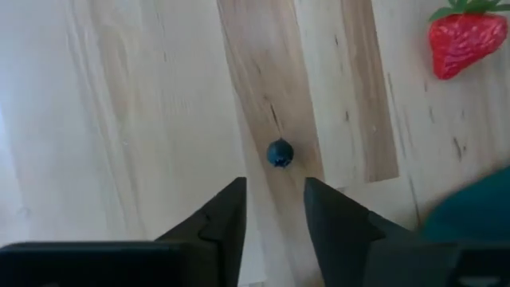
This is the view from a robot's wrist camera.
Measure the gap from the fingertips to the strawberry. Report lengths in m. 0.120 metres
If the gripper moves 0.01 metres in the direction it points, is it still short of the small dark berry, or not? Yes
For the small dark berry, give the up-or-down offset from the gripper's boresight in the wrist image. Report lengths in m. 0.005 metres up
